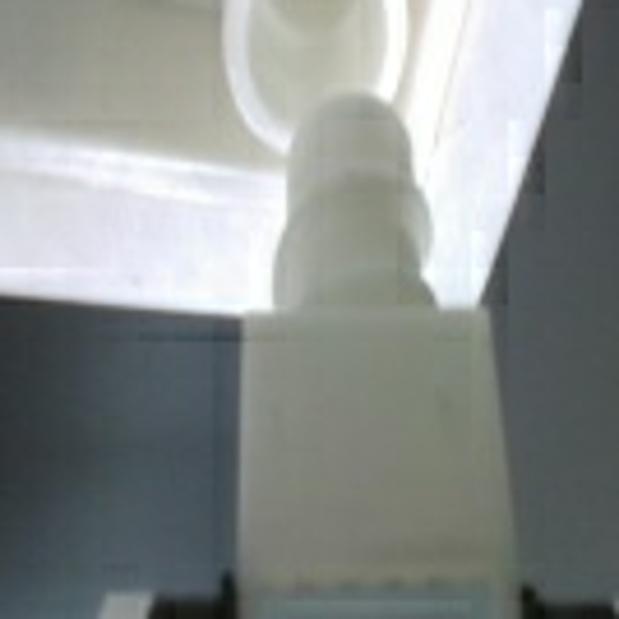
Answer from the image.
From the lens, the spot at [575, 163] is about 18.9 centimetres away.
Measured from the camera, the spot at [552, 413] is 24.1 centimetres away.
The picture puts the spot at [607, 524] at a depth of 27.8 centimetres.
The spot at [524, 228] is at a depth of 19.9 centimetres.
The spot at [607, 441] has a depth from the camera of 25.1 centimetres.
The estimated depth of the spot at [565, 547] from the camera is 28.4 centimetres.
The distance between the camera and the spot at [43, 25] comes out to 14.5 centimetres.
